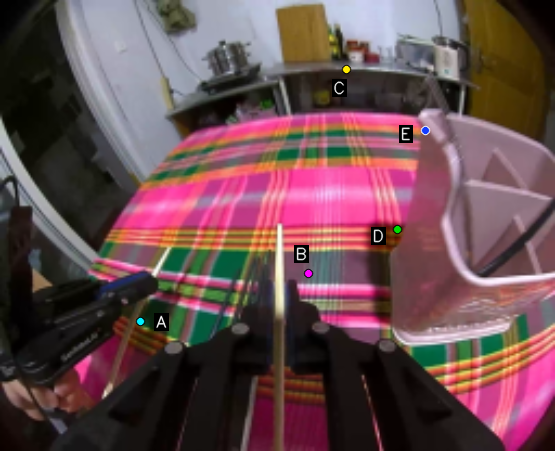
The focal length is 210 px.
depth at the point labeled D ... 20.1 cm
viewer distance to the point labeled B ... 19.8 cm
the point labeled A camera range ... 20.3 cm
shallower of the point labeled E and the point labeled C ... The point labeled E
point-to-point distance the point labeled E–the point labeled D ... 13.5 cm
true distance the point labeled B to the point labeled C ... 104.8 cm
